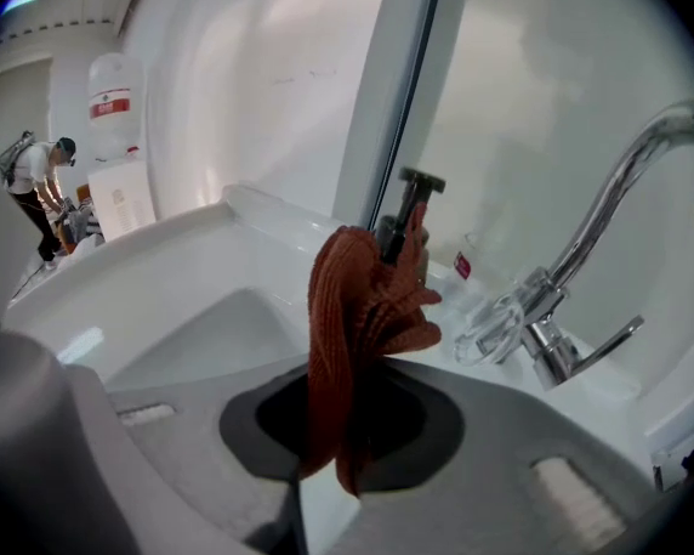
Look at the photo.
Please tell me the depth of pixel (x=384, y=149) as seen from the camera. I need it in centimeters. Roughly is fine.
30cm.
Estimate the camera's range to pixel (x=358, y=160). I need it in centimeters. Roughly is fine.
25cm.
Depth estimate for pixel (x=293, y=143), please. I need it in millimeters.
231mm.
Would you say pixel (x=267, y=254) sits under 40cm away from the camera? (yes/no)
Yes.
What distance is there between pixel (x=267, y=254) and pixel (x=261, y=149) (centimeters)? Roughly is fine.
19cm.
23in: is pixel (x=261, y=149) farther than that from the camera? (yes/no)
No.
